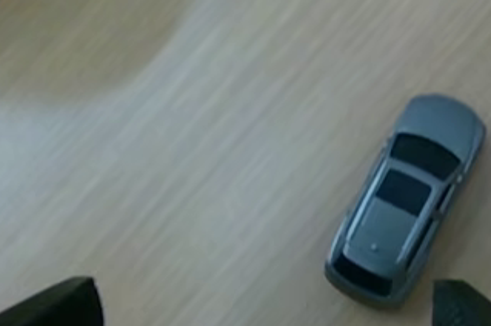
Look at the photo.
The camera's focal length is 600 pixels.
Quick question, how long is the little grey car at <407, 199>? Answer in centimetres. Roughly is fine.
About 7 centimetres.
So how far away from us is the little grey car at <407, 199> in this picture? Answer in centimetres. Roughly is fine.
About 17 centimetres.
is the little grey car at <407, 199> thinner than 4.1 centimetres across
Yes.
